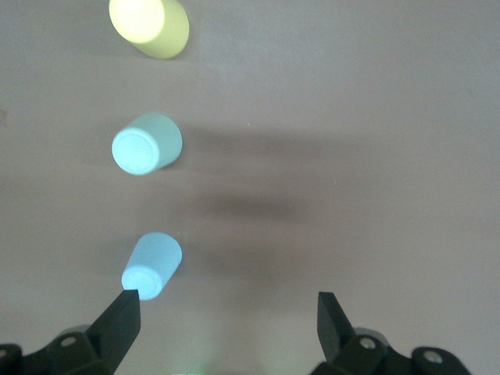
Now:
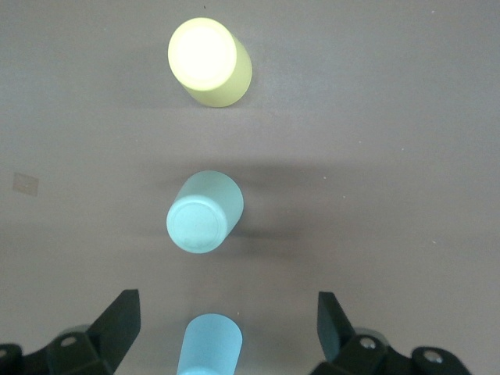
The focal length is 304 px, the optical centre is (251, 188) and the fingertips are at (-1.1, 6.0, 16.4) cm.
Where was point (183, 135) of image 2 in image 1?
[131, 81]
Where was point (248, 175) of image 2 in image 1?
[187, 120]
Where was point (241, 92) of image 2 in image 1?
[178, 47]
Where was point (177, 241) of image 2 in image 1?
[120, 164]
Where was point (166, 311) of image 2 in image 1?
[118, 229]
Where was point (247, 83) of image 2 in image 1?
[183, 39]
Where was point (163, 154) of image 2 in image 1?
[115, 95]
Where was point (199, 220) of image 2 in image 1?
[138, 148]
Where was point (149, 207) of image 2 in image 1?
[104, 140]
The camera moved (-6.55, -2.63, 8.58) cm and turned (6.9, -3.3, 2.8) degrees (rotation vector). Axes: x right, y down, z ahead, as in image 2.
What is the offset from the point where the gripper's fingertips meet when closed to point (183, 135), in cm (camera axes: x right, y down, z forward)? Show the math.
In image 1: (131, 81)
Lens distortion: small
With the camera's turn undone = (131, 81) rotated by (-6.9, 3.3, -2.8) degrees = (150, 128)
Shift in x = 150 − 183 = -33 px
Pixels from centre = 150 − 251 = -101 px
Depth = (focal length × move right − pixels from centre × move ahead) / shift = (304 × (-6.55) − (-101) × 8.58) / (-33) = (-1991.2 − (-866.58)) / (-33) = -1124.62 / (-33) = 34.1 cm
Right of the camera = (x − centre x) × depth / focal length = (183 − 251) × 34.1 / 304 = -7.6 cm
Down from the camera = (y − centre y) × depth / focal length = (135 − 188) × 34.1 / 304 = -5.9 cm
Offset = (right, down, depth) − fingertips = (-7.6, -5.9, 34.1) − (-1.1, 6.0, 16.4) = (-6.5, -11.9, 17.7) cm
Between the fingers? no
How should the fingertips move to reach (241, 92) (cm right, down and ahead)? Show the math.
In image 1: (178, 47)
Lens distortion: small
With the camera's turn undone = (178, 47) rotated by (-6.9, 3.3, -2.8) degrees = (194, 94)
Shift in x = 194 − 241 = -47 px
Pixels from centre = 194 − 251 = -57 px
Depth = (focal length × move right − pixels from centre × move ahead) / shift = (304 × (-6.55) − (-57) × 8.58) / (-47) = (-1991.2 − (-489.06)) / (-47) = -1502.14 / (-47) = 32.0 cm
Right of the camera ≈ -1.2 cm
Down from the camera ≈ -10.2 cm
Offset = (right, down, depth) − fingertips = (-1.2, -10.2, 32.0) − (-1.1, 6.0, 16.4) = (-0.1, -16.2, 15.6) cm
Between the fingers? no
